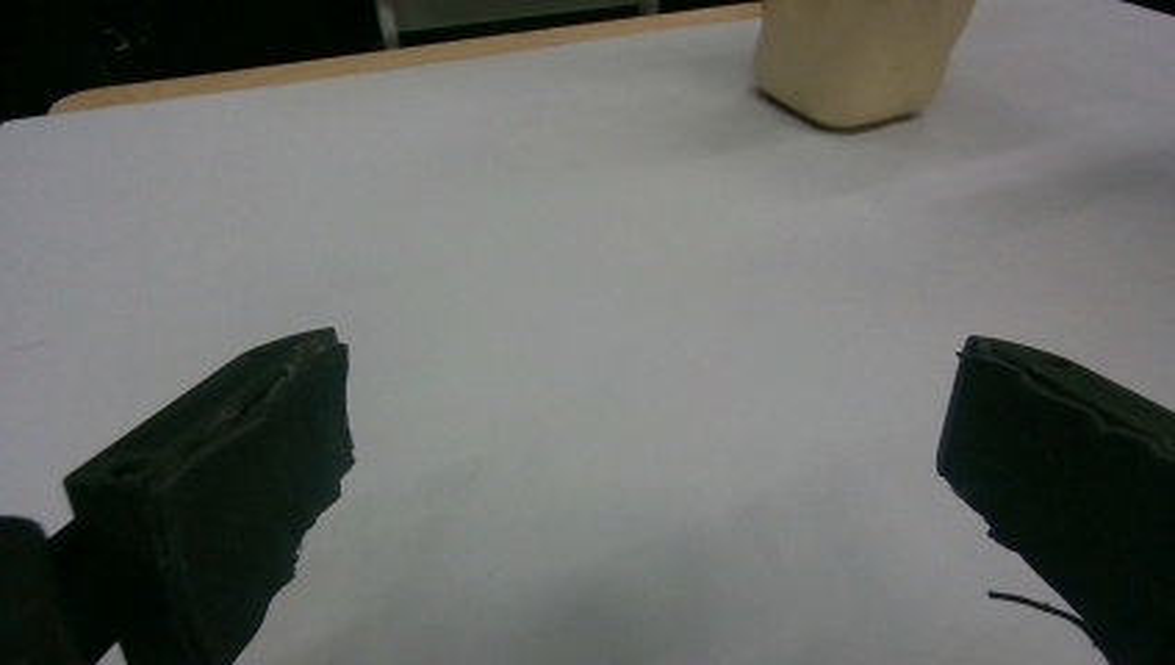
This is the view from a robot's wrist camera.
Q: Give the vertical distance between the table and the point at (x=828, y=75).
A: It's 3 centimetres up.
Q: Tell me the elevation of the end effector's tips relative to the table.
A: The tips are 6 centimetres up.
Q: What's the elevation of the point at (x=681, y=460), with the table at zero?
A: It's 0 centimetres up.
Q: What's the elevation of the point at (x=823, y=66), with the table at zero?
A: It's 3 centimetres up.
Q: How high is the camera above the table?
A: The camera is at 14 centimetres.
